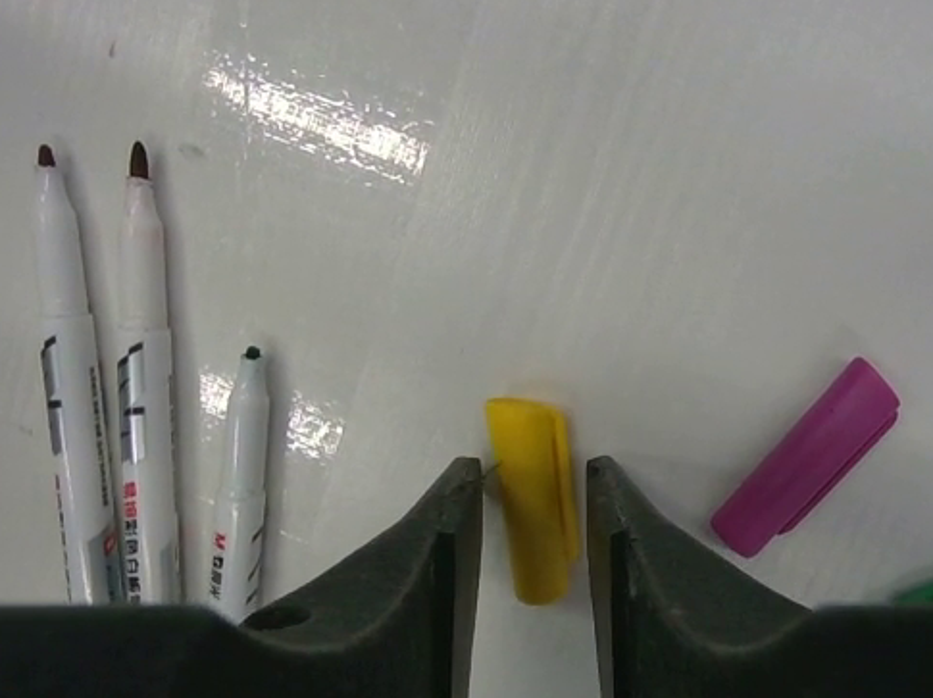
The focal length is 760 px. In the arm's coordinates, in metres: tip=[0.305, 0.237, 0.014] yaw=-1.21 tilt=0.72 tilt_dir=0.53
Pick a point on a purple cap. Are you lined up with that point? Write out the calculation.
Purple cap: at (853, 416)
Spot straight below the gripper: (532, 472)
Error right in the picture: about 0.059 m
Error up in the picture: about 0.014 m
Picture right, in the arm's axes = (cos(yaw), sin(yaw)) = (cos(-1.21), sin(-1.21)) = (0.353, -0.936)
Picture up, in the arm's axes = (-sin(yaw), cos(yaw)) = (0.936, 0.353)
Move = error right * picture right + error up * picture up = 0.059 * (0.353, -0.936) + 0.014 * (0.936, 0.353) = (0.034, -0.050) m
Goal = tip + move = (0.305, 0.237) + (0.034, -0.050) = (0.339, 0.187) m
Distance to move = sqrt(0.034^2 + (-0.050)^2) = 0.060 m
Lined up (within 0.02 m)? 0.060 >= 0.02, so no
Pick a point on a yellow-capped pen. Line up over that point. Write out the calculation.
Yellow-capped pen: at (528, 429)
Spot straight below the gripper: (532, 472)
Error right in the picture: about 0.001 m
Error up in the picture: about 0.010 m
Picture right, in the arm's axes = (cos(yaw), sin(yaw)) = (cos(-1.21), sin(-1.21)) = (0.353, -0.936)
Picture up, in the arm's axes = (-sin(yaw), cos(yaw)) = (0.936, 0.353)
Move = error right * picture right + error up * picture up = 0.001 * (0.353, -0.936) + 0.010 * (0.936, 0.353) = (0.010, 0.003) m
Goal = tip + move = (0.305, 0.237) + (0.010, 0.003) = (0.315, 0.240) m
Distance to move = sqrt(0.010^2 + 0.003^2) = 0.010 m
Lined up already (within 0.02 m)? 0.010 < 0.02, so yes
